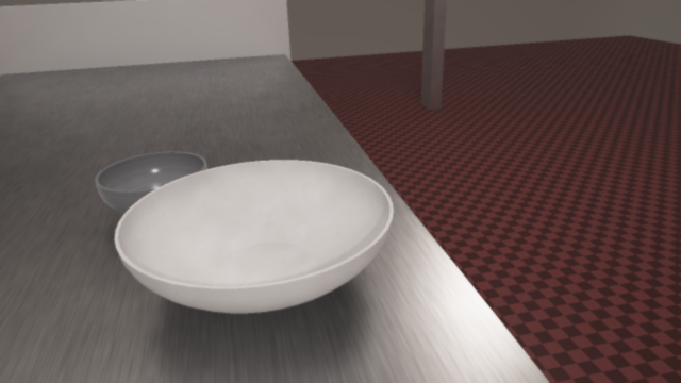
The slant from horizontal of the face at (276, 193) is 45°.
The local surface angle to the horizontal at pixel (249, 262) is 0°.
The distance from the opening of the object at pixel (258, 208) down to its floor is 0.045 m.
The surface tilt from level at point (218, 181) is 69°.
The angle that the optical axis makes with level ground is 25°.
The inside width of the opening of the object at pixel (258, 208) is 0.166 m.
